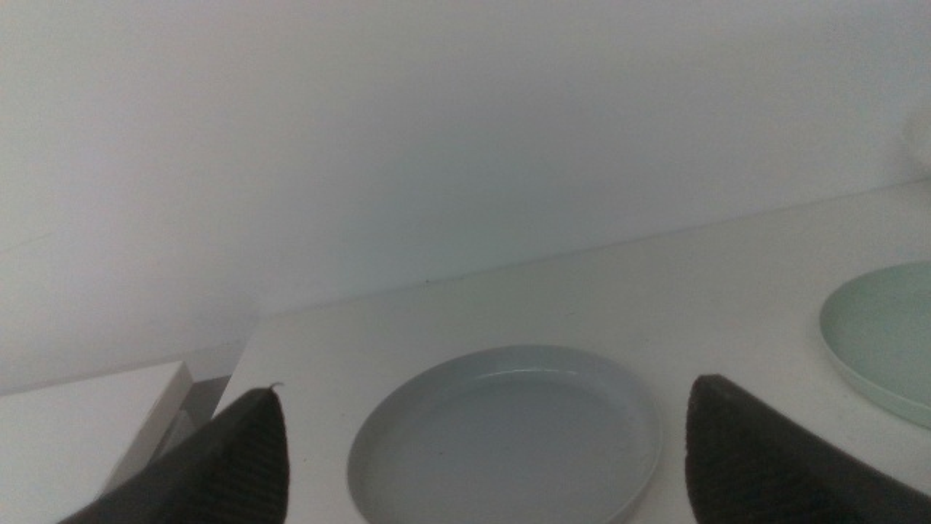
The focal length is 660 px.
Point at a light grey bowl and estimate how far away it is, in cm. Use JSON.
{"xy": [515, 437], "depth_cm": 41.5}
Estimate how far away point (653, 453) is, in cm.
37.2
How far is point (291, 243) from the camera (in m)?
0.631
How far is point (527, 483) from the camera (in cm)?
37.6
